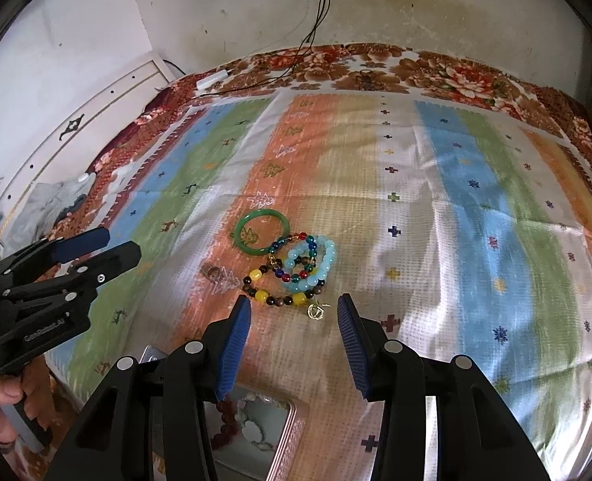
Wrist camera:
The gold charm at [317, 311] sits 23.9 cm from the camera.
The camera sees point [317, 441] at a depth of 15.4 cm.
From the camera's viewpoint, the farther of the metal tin at [287, 431] and point [150, 319] is point [150, 319].
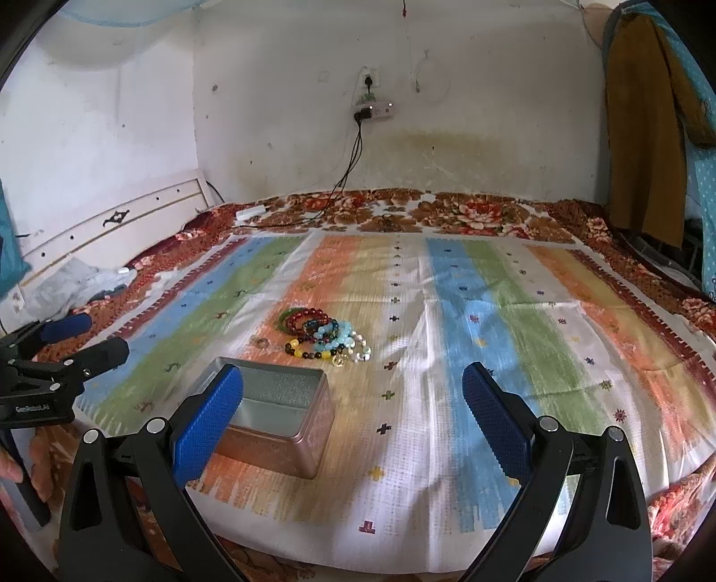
Point [575, 342] sits 35.7 cm from the camera.
The camera sees point [360, 387] at a depth of 33.9 cm.
From the camera's viewpoint, the farther of point [305, 89] and point [360, 298] is point [305, 89].
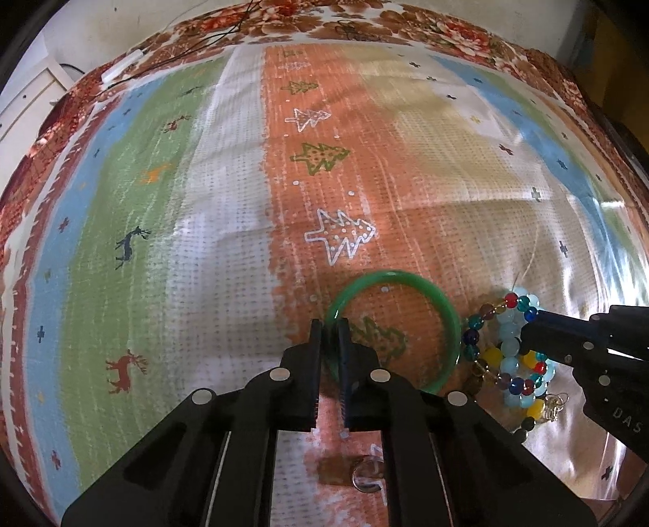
The striped cloth at [203, 203] sits 15.1 cm from the camera.
The camera sees point [176, 351] at a depth of 10.7 cm.
From the camera's viewpoint, the farther of point [442, 370] and point [472, 203] is point [472, 203].
